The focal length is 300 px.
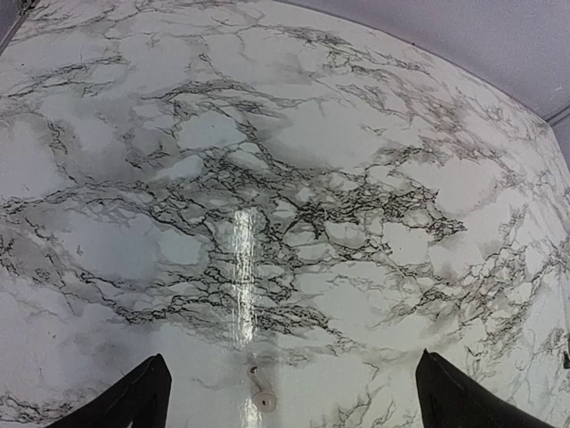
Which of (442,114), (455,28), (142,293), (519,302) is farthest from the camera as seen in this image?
(455,28)

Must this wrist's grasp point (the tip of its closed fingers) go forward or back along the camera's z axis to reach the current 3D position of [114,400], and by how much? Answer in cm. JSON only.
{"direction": "back", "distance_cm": 3.2}

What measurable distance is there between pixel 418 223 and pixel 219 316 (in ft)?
0.678

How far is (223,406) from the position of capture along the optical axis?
178mm

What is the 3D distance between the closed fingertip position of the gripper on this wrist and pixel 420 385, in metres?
0.046

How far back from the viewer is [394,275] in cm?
25.5

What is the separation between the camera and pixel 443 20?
1.283 ft

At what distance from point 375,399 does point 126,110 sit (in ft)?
1.066

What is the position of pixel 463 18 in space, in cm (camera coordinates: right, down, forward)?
(29.8, -34.7, 37.9)

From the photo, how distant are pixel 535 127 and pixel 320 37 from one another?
1.854ft

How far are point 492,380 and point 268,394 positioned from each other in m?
0.260

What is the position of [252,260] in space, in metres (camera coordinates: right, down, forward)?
(-0.028, 0.030, 0.219)

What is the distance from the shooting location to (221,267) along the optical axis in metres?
0.210

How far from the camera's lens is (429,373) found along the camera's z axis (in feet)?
0.274

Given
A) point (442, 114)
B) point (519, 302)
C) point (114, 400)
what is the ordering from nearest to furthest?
point (114, 400) < point (519, 302) < point (442, 114)

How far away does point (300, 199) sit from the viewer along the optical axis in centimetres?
24.9

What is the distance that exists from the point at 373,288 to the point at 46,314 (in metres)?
0.258

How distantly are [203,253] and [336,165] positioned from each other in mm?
143

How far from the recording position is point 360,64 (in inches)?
13.48

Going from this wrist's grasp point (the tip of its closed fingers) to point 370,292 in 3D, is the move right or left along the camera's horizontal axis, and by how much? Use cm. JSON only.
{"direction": "right", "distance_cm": 6.6}

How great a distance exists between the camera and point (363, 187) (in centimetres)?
27.5

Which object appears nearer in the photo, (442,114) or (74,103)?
(74,103)

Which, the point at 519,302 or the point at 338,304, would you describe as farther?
the point at 519,302

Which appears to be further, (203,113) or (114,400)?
(203,113)

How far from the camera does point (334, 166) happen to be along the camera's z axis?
0.272 m

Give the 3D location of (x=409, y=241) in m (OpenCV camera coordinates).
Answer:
(0.113, 0.020, 0.272)

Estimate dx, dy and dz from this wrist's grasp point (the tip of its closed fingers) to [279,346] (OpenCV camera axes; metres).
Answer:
(-0.009, 0.038, 0.112)
